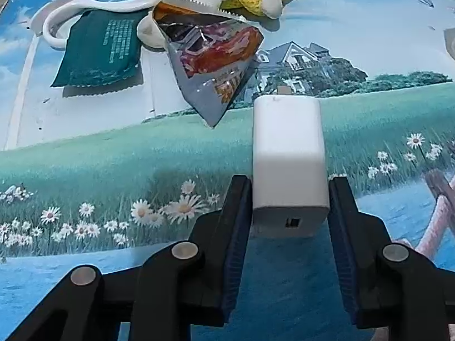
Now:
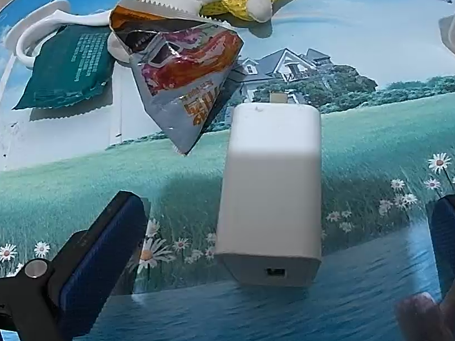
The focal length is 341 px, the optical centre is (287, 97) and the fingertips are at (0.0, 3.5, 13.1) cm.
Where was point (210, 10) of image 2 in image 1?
[228, 5]
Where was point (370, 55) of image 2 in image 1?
[363, 49]
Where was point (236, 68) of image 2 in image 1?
[254, 57]
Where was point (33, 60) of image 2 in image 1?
[64, 41]
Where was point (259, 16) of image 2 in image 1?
[271, 13]
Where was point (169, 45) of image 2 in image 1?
[204, 37]
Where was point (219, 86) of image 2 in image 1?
[243, 72]
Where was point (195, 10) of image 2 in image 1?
[216, 5]
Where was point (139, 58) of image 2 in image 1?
[177, 46]
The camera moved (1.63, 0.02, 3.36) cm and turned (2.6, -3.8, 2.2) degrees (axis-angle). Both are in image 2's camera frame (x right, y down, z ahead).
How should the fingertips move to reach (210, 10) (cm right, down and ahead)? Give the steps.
In image 1: (228, 5)
Lens distortion: small
Without the rotation = (228, 5) rotated by (-2.6, 3.8, -2.2) degrees = (248, 24)
Shift in x = 248 - 210 = 38 px
Pixels from centre = 248 - 287 = -39 px
Depth = (focal length × move right - pixels from centre × move ahead) / shift = (341 × 1.63 - (-39) × 3.36) / 38 = (555.83 - (-131.04)) / 38 = 686.87 / 38 = 18.1 cm
Right of the camera ≈ -4.2 cm
Down from the camera ≈ -4.8 cm
Offset = (right, down, depth) - fingertips = (-4.2, -4.8, 18.1) - (0.0, 3.5, 13.1) = (-4.2, -8.3, 5.0) cm
Between the fingers? no
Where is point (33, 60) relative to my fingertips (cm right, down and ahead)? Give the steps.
In image 1: (64, 41)
Lens distortion: too large to triangulate
Estimated depth ≈ 16.2 cm
Right of the camera ≈ -15.2 cm
Down from the camera ≈ -2.2 cm
Offset = (right, down, depth) - fingertips = (-15.2, -2.2, 16.2) - (0.0, 3.5, 13.1) = (-15.2, -5.7, 3.1) cm
Between the fingers? no
